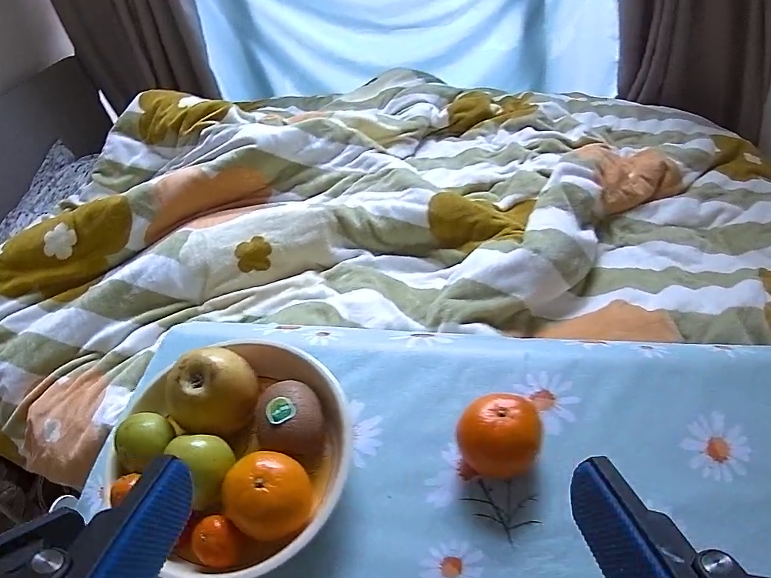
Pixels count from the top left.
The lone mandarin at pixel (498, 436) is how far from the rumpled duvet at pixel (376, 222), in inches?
I get 21.6in.
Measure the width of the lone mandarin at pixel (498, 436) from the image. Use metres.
0.055m or so.
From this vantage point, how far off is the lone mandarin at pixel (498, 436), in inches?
Approximately 11.0in.
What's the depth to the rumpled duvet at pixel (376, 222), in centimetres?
Roughly 76.5cm.
